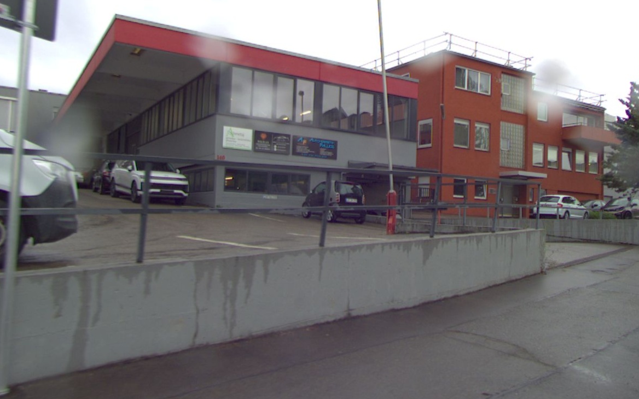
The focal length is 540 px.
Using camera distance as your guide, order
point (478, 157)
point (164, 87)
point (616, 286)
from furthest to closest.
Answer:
point (478, 157)
point (164, 87)
point (616, 286)

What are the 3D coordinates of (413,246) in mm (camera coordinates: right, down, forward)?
(1144, 547, 6569)

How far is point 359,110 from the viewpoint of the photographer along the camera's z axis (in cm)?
2980

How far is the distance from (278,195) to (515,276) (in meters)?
14.3

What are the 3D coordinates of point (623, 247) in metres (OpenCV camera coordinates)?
(8.43, 1.27, 14.90)

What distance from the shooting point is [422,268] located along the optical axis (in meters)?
6.70

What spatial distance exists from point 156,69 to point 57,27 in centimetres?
2160

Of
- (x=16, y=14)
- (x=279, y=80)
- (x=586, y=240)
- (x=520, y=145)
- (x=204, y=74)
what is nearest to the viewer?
(x=16, y=14)

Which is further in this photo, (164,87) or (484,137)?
(484,137)

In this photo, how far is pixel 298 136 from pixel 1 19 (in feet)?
62.5

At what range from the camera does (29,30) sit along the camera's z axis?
357cm

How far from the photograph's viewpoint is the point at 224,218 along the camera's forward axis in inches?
617

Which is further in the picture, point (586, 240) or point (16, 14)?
point (586, 240)

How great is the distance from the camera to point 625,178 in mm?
30192

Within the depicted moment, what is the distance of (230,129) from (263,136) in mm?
1378

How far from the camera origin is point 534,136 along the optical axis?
39.7 m

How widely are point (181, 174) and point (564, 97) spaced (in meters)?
32.6

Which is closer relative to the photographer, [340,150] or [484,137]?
[340,150]

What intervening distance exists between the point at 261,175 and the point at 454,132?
477 inches

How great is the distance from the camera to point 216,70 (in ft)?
69.4

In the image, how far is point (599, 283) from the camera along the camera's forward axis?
8762 millimetres

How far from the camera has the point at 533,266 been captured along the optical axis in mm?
9270

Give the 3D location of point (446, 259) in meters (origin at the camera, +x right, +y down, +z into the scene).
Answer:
(1.64, 0.74, 7.05)
